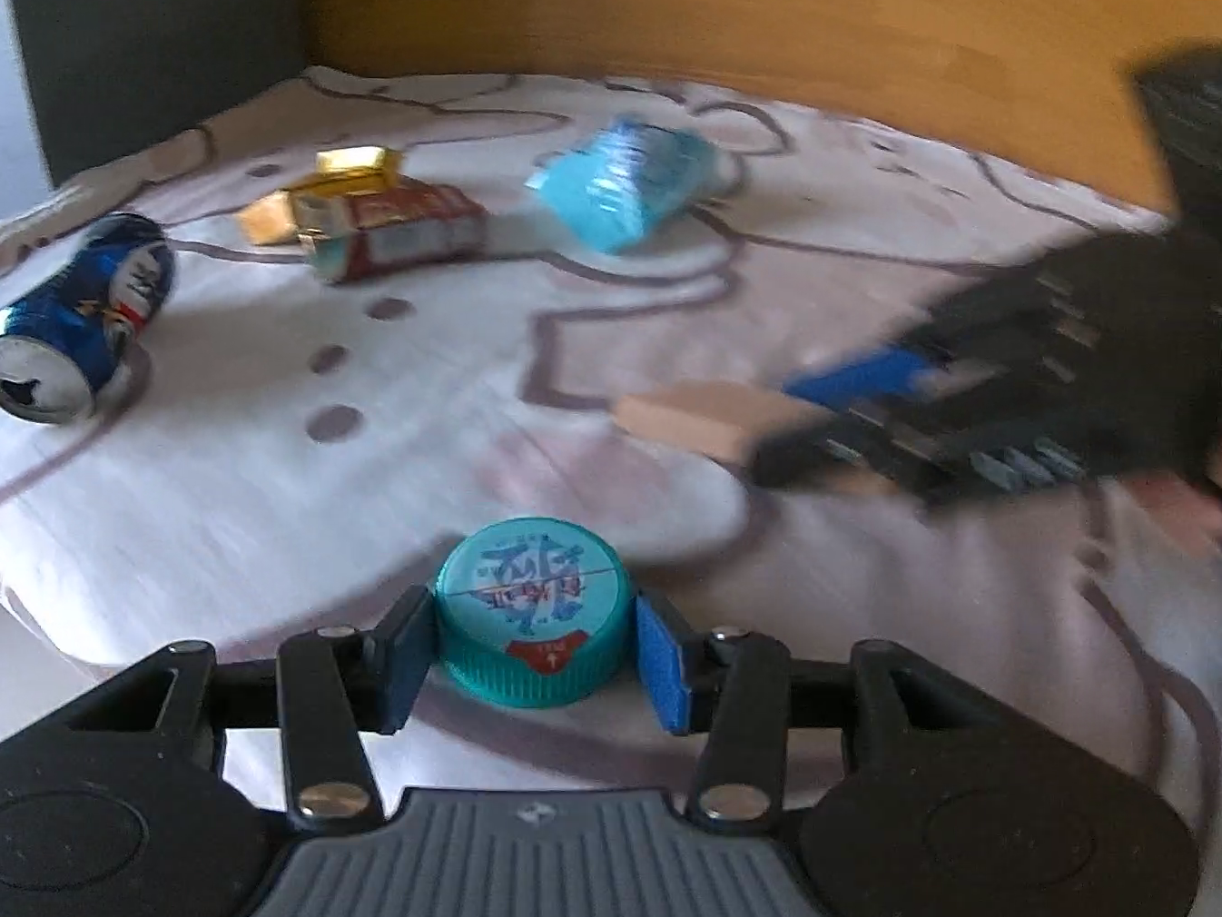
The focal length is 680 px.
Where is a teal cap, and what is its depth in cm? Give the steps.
Location: (534, 608)
Endpoints: (438, 613), (634, 613)
Span in pixels = 634 − 438 = 196 px
Real span ≈ 4.1 cm
Distance = focal length × real span / span in pixels = 680 × 4.1 / 196 = 14.2 cm
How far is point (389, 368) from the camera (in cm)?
25.3
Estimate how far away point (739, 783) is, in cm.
6.3
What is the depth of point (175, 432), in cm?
22.7
